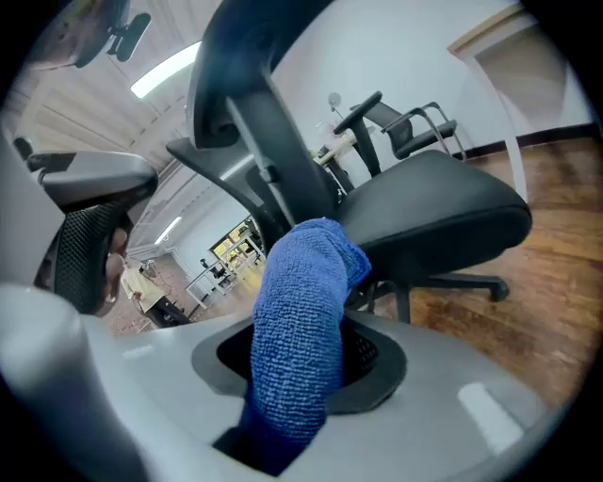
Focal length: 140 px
**Question:** Give the pixel coordinates of the cloth.
**Answer:** (301, 312)

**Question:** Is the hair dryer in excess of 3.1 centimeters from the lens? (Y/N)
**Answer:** Not in frame.

**Question:** How far does the camera sit from the spot at pixel (316, 280)? Use centimeters.
**Answer:** 7

**Question:** how far away is the spot at pixel (295, 318) from the camera in this shot
Use centimeters.
**Answer:** 6

